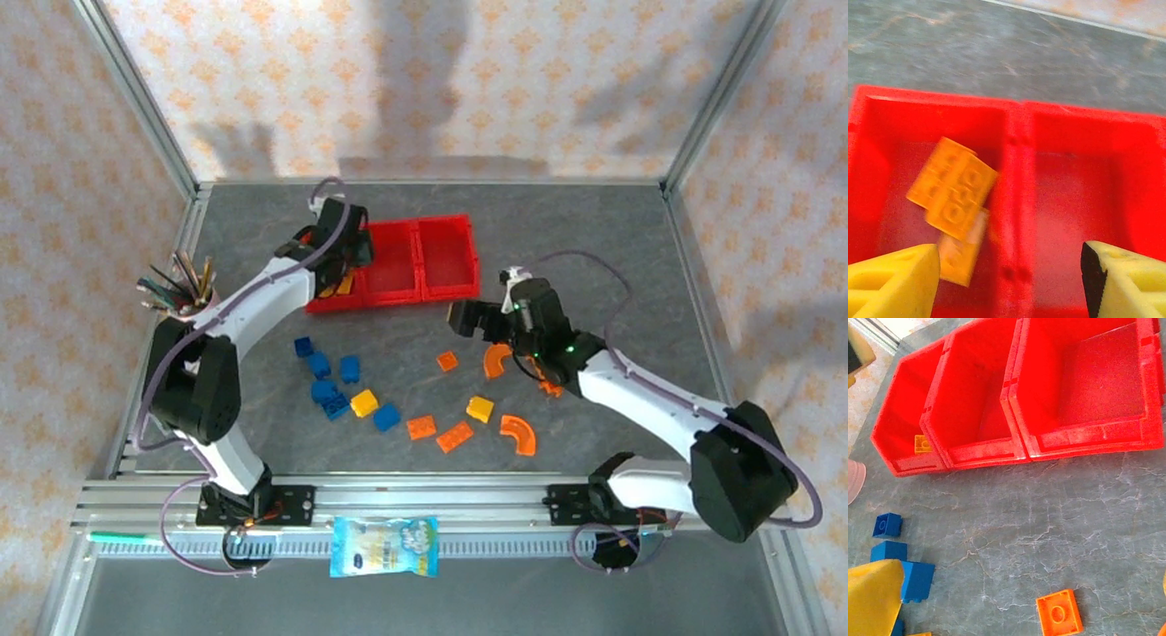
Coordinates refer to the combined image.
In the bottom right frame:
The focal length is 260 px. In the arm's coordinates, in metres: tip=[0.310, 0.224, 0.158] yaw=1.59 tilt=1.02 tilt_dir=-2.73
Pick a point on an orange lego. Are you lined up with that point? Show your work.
Orange lego: pixel (1058, 614)
Where the gripper would land if lowered straight down: (1130, 586)
Gap right in the image ~ -0.057 m
Gap up in the image ~ -0.020 m
Image right, in the arm's axes = (cos(yaw), sin(yaw)) = (cos(1.59), sin(1.59)) = (-0.019, 1.000)
Image up, in the arm's axes = (-sin(yaw), cos(yaw)) = (-1.000, -0.019)
Move = gap right * image right + gap up * image up = -0.057 * (-0.019, 1.000) + (-0.020) * (-1.000, -0.019) = (0.021, -0.057) m
Target = tip + move = (0.310, 0.224) + (0.021, -0.057) = (0.331, 0.167) m
Length of the move = sqrt(0.021**2 + (-0.057)**2) = 0.061 m
Lined up (within 0.02 m)? 0.061 >= 0.02, so no
